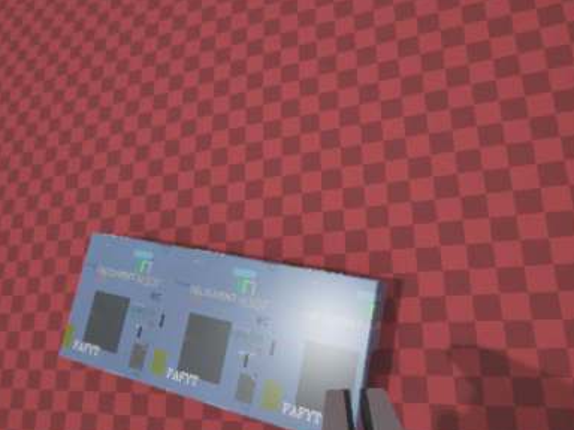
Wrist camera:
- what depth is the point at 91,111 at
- About 32.8 centimetres.
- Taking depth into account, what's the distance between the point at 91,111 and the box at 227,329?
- roughly 21.9 centimetres
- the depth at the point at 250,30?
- Roughly 28.4 centimetres from the viewpoint.
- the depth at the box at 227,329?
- The depth is 21.2 centimetres.
